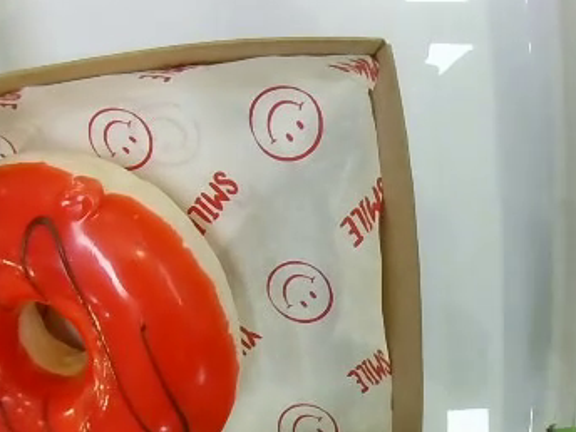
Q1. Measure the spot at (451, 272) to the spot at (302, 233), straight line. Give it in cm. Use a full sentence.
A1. distance from the spot at (451, 272) to the spot at (302, 233) is roughly 3.8 cm

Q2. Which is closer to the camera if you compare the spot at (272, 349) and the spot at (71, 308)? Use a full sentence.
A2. Of the spot at (272, 349) and the spot at (71, 308), nearest the camera position is the spot at (71, 308).

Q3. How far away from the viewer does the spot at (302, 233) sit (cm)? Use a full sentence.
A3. In camera coordinates, the spot at (302, 233) has a depth of 14.8 cm.

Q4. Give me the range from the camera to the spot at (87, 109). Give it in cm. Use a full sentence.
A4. The distance from the camera to the spot at (87, 109) comes out to 14.6 cm.

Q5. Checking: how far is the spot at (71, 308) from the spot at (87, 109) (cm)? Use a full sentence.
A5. The vector from the spot at (71, 308) to the spot at (87, 109) has a length of 4.9 cm.

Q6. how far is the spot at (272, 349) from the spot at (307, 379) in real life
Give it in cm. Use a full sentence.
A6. Measured point to point, the spot at (307, 379) and the spot at (272, 349) are 1.3 cm apart.

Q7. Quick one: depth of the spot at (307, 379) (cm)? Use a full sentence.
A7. The distance from the camera to the spot at (307, 379) is 15.9 cm.

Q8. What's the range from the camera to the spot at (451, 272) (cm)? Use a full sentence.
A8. In camera coordinates, the spot at (451, 272) has a depth of 14.5 cm.

